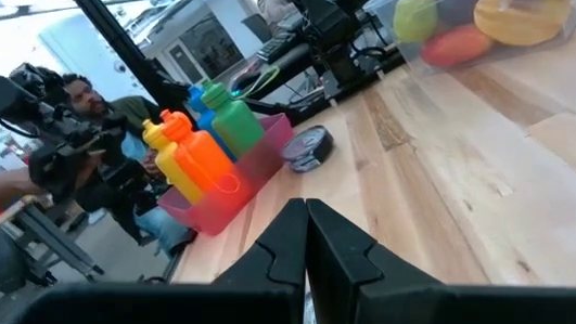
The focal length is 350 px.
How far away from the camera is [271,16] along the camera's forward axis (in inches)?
139.93

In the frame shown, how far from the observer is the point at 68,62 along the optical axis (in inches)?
152.76

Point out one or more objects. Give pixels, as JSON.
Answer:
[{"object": "person", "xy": [77, 103]}]

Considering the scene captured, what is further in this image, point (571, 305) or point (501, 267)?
point (501, 267)

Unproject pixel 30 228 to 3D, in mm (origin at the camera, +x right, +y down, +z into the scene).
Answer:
(-2261, 582, 2971)

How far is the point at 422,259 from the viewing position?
0.301 metres

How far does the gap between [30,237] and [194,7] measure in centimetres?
379.4

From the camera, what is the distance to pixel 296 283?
62 millimetres

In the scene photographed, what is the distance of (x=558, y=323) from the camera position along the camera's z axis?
0.036 metres

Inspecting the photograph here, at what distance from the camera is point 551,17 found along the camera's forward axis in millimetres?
428

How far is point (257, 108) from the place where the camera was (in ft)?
2.488

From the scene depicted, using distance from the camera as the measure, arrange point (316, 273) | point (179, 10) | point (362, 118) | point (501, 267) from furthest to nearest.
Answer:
point (179, 10)
point (362, 118)
point (501, 267)
point (316, 273)

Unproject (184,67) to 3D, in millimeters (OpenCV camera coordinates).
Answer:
(-1533, -1401, 5100)

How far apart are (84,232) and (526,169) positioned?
14.395 ft

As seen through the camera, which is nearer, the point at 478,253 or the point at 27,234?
the point at 478,253

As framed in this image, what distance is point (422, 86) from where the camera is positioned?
0.568 metres

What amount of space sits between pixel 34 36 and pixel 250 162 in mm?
4365

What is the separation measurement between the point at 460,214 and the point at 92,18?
73.6 cm
